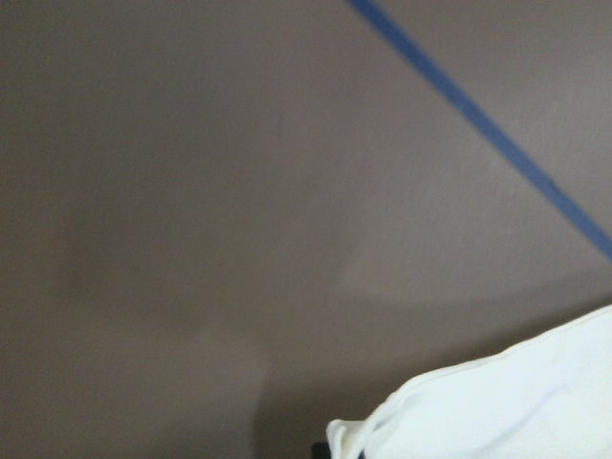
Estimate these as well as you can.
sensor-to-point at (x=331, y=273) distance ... 217 mm
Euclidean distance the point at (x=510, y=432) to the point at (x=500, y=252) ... 93 mm
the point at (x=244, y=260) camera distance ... 210 mm
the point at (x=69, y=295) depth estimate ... 193 mm
